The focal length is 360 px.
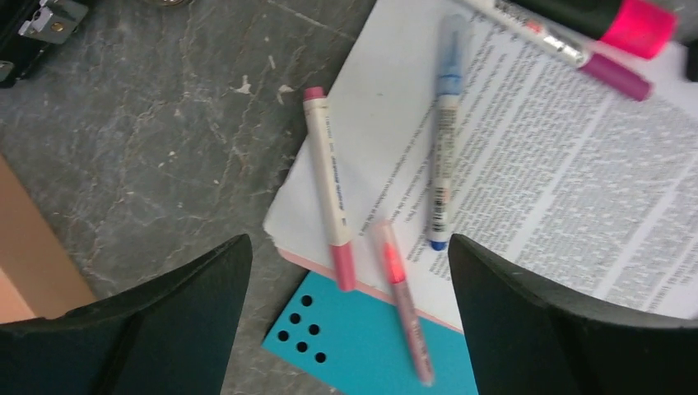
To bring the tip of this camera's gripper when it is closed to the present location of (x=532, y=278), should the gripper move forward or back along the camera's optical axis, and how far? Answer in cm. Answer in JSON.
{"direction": "back", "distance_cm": 5.2}

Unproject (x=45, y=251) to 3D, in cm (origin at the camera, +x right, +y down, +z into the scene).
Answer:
(-20.4, 3.5, 23.2)

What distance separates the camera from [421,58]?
20.5 centimetres

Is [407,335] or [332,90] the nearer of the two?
[332,90]

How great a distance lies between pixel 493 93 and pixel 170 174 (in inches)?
8.22

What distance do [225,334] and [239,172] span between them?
13.3 centimetres

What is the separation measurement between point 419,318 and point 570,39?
191 mm

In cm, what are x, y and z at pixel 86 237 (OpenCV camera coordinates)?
(-18.5, 2.7, 24.3)

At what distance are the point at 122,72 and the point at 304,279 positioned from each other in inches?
6.75

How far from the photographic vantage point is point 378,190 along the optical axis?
0.219m

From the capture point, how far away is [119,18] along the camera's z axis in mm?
209

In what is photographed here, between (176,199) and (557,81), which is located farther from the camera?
(176,199)

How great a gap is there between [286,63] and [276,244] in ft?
0.365

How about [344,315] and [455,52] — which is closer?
[455,52]

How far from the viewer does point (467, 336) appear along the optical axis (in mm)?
127

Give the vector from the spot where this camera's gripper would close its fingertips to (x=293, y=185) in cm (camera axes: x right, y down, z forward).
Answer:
(-3.4, -2.6, 6.0)

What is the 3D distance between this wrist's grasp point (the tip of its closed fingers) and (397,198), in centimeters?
7.9

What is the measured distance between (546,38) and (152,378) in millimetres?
232

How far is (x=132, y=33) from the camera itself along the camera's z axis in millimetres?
210

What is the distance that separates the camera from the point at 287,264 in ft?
0.809

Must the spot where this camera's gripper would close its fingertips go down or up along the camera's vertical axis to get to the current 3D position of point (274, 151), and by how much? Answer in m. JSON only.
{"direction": "up", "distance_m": 0.049}

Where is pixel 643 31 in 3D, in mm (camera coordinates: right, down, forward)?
(156, -90, 190)

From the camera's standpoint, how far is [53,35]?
0.623 ft

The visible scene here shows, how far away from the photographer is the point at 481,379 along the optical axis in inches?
4.49

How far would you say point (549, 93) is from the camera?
0.210m
